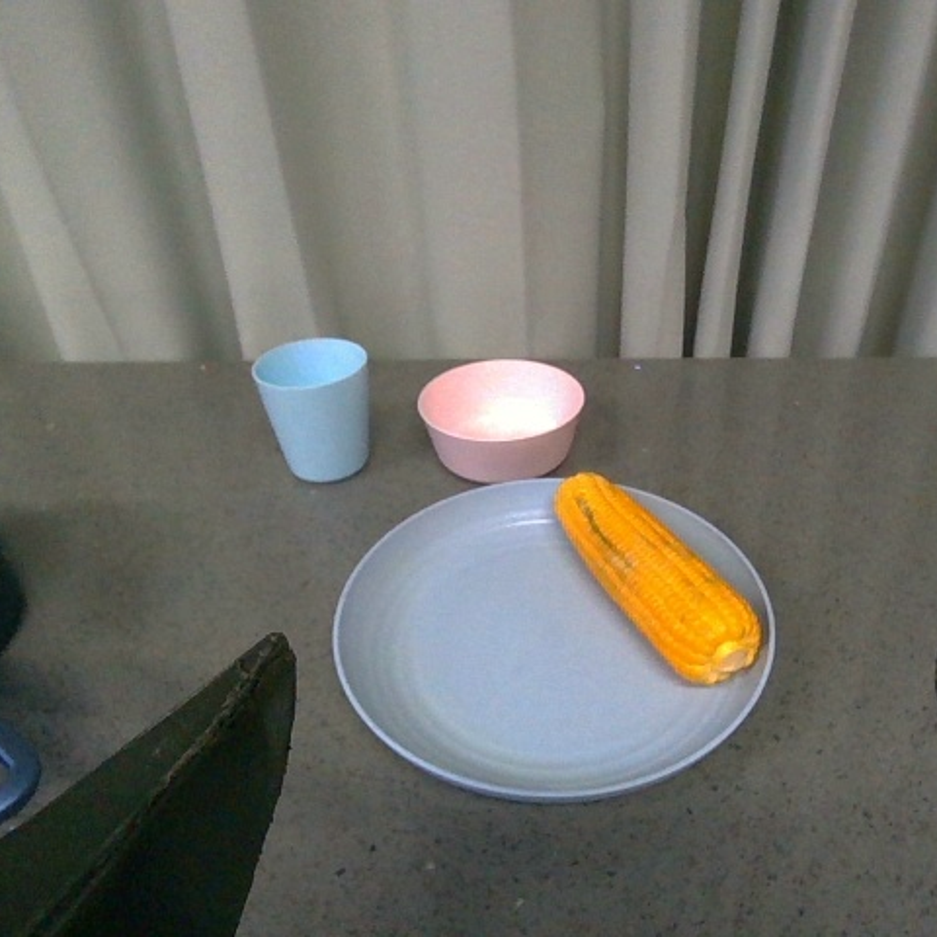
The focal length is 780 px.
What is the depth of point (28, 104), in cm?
59.1
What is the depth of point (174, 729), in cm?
7.9
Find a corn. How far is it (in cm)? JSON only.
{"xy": [690, 613], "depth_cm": 37.5}
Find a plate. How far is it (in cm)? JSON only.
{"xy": [490, 662], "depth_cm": 40.3}
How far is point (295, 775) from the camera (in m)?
0.352
